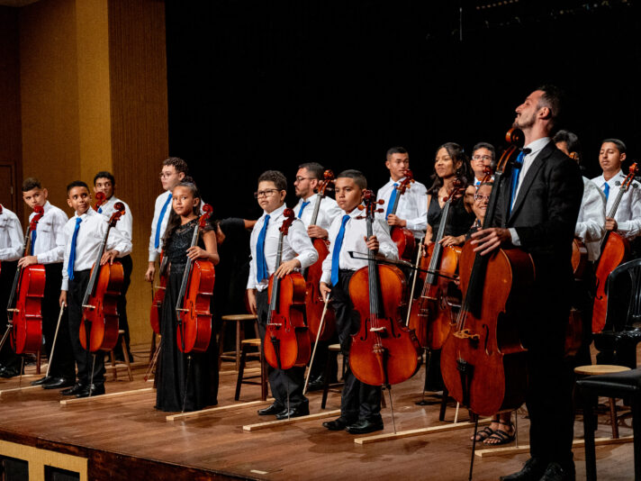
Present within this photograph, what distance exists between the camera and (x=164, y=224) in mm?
6540

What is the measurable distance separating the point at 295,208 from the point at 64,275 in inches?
67.8

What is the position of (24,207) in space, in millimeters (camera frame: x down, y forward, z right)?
(-345, 9009, -3104)

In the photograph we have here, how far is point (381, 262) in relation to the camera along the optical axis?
414 centimetres

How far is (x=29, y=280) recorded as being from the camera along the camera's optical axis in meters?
5.79

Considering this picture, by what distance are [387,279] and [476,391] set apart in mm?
1137

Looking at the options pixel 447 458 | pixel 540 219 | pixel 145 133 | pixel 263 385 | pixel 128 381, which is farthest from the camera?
pixel 145 133

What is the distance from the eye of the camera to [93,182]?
8255 millimetres

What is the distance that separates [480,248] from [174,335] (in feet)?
8.32

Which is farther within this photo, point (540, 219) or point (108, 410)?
point (108, 410)

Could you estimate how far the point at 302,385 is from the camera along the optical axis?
4980 millimetres

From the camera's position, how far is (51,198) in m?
8.62

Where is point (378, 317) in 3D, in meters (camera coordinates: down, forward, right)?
(0.36, 4.05, 0.27)

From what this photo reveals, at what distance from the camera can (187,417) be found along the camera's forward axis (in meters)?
4.90

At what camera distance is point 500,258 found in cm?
296

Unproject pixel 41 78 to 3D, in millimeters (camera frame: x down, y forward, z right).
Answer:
(-1657, 8801, -2857)

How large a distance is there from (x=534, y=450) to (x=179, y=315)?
2.37 meters

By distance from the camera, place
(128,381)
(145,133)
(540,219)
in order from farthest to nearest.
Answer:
(145,133), (128,381), (540,219)

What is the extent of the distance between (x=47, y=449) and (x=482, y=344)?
8.08 ft

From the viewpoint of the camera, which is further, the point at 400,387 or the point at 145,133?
the point at 145,133

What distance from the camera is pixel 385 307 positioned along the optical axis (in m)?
4.05

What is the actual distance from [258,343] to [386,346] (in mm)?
1349

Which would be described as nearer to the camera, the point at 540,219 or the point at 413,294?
the point at 540,219
